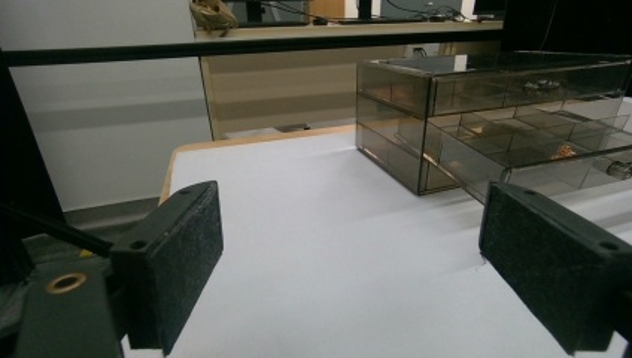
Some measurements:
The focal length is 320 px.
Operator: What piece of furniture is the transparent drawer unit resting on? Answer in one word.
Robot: Table
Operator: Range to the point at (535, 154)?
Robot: 29.1 cm.
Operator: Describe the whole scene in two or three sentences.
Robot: Two dark gripper fingers reach over a white-topped table with a wooden edge. A see-through, smoky-tinted set of drawers stands on the right with one divided drawer pulled open. Behind the table are a dark horizontal bar, pale panels and a ledge with cables and other items on it.
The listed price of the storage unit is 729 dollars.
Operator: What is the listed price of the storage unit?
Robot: The listed price is 729 dollars.
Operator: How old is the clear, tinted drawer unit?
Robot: Can't tell from the photo.
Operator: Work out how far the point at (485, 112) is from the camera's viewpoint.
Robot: 28.9 cm.
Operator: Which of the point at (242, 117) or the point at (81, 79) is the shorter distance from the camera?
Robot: The point at (81, 79).
